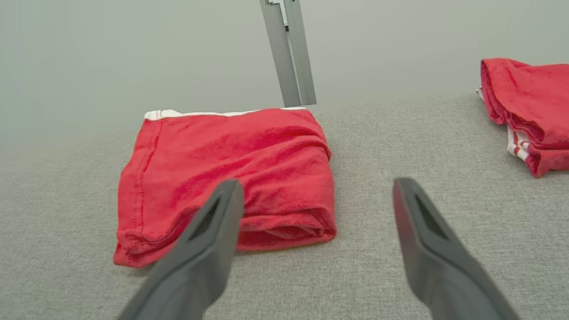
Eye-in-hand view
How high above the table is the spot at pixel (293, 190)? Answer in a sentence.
Its height is 4.4 centimetres.
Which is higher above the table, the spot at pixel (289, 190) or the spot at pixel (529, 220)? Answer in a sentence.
The spot at pixel (289, 190) is higher.
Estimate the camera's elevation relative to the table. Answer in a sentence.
It's 20.8 centimetres up.
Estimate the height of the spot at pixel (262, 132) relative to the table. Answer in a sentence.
It's 4.8 centimetres up.
